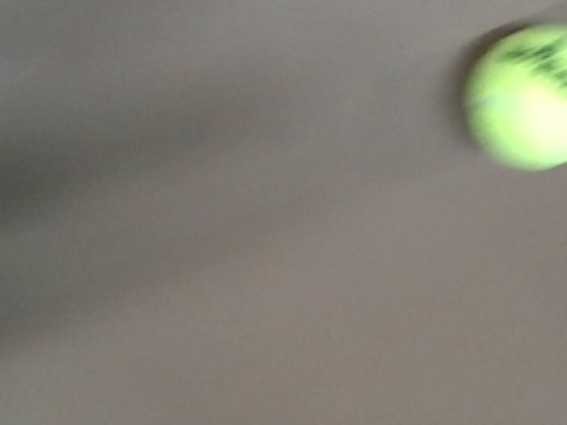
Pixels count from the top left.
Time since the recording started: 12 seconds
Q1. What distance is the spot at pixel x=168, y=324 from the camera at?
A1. 47.5 centimetres

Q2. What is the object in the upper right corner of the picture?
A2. A tennis ball

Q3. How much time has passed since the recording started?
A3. 12 seconds have passed since the recording started.

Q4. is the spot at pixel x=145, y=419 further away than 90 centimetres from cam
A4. no

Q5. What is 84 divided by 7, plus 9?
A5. Twenty-one

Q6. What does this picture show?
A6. A blurry close view of a plain grey-brown surface with a bright yellow-green tennis ball partly cut off at the edge.

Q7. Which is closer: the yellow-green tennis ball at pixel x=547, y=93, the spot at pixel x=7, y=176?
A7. the yellow-green tennis ball at pixel x=547, y=93

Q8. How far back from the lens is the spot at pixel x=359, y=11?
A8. 38.6 centimetres

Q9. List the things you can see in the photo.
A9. A tennis ball and a plain greyish surface are in view.

